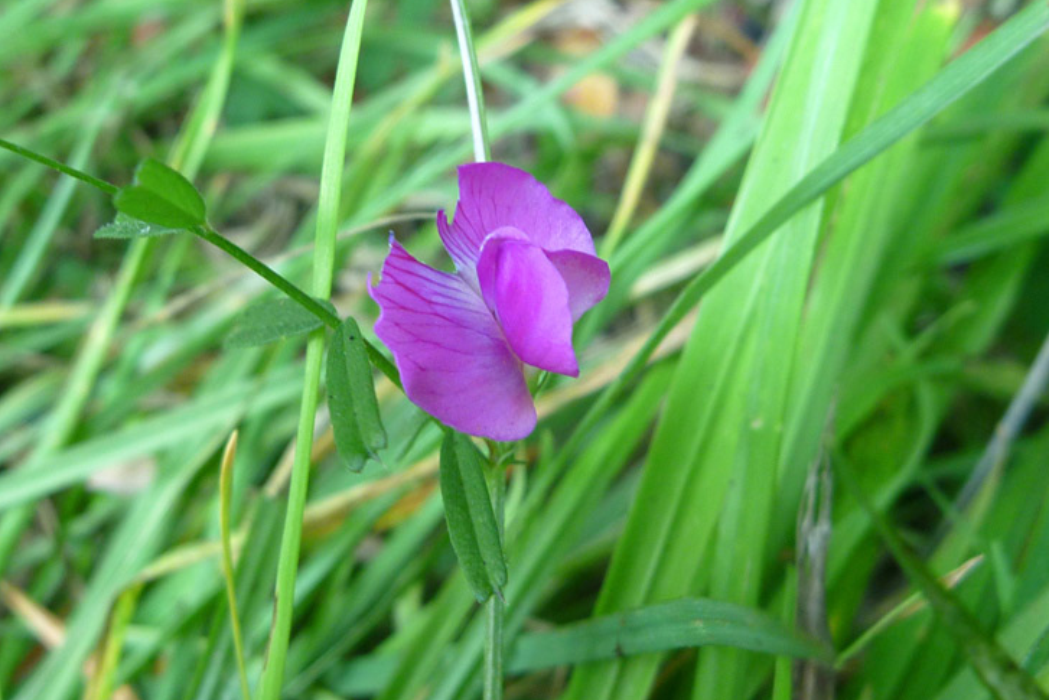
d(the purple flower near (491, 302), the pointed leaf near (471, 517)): 18 mm
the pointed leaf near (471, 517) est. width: 4 mm
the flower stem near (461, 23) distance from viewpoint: 107 mm
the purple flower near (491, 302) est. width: 21 mm
